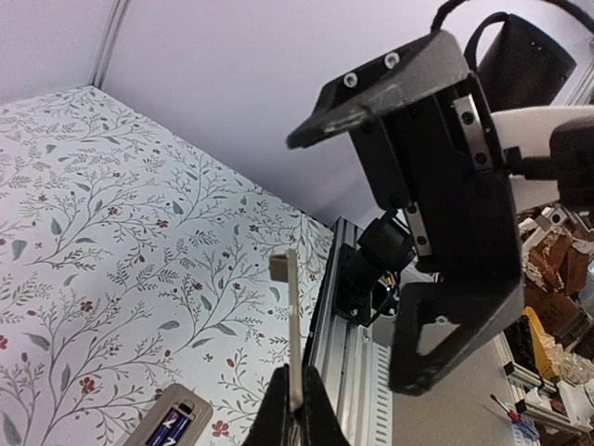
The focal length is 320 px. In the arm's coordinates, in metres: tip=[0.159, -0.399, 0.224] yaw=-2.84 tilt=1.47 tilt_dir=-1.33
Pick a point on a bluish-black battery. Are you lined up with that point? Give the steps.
Bluish-black battery: at (168, 422)
Going straight down, the gripper lands: below the image
Error right in the image: about -0.012 m
Error up in the image: about 0.040 m
Image right, in the arm's axes = (cos(yaw), sin(yaw)) = (cos(-2.84), sin(-2.84)) = (-0.955, -0.297)
Image up, in the arm's axes = (-sin(yaw), cos(yaw)) = (0.297, -0.955)
Move = error right * image right + error up * image up = -0.012 * (-0.955, -0.297) + 0.040 * (0.297, -0.955) = (0.023, -0.035) m
Target = tip + move = (0.159, -0.399) + (0.023, -0.035) = (0.182, -0.434) m
Distance to move = sqrt(0.023^2 + (-0.035)^2) = 0.042 m
Lined up (within 0.02 m)? 0.042 >= 0.02, so no
